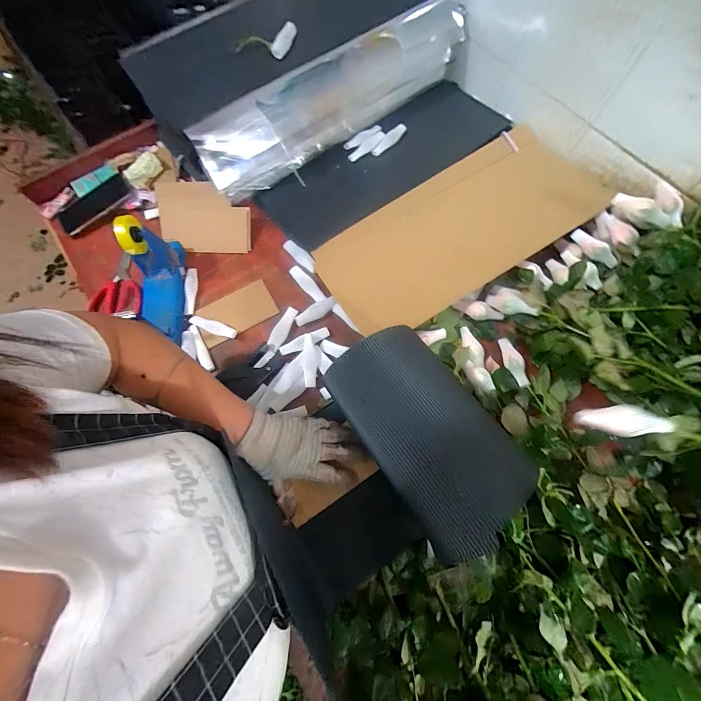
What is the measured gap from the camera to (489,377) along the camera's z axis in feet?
1.64

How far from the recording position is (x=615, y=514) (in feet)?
1.39

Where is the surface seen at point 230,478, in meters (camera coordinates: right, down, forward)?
(-0.107, 0.115, 0.292)

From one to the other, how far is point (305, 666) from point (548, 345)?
0.58 m

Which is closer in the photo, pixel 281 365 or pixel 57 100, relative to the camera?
pixel 281 365

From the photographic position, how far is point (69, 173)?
0.68 meters

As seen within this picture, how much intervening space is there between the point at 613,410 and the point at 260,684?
412 millimetres

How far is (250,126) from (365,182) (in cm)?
25.8

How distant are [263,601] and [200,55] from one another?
856mm

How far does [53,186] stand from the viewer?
688 millimetres

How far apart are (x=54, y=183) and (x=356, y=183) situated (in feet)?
2.09

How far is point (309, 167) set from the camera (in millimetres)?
673

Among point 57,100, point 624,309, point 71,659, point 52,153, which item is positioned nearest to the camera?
point 71,659

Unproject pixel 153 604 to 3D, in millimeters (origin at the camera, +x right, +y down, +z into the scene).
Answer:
(-115, 148, 190)

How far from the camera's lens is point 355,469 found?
1.413 ft

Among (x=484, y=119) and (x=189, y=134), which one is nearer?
(x=189, y=134)

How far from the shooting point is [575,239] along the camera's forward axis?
0.58 metres

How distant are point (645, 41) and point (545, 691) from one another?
2.885 feet

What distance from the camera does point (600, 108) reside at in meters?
0.59

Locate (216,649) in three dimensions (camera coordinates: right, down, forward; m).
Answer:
(-0.080, 0.179, 0.196)

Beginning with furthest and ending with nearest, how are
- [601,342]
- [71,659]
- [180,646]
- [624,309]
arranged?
[624,309]
[601,342]
[180,646]
[71,659]

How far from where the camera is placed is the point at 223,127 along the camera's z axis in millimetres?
547

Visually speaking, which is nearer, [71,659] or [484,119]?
[71,659]
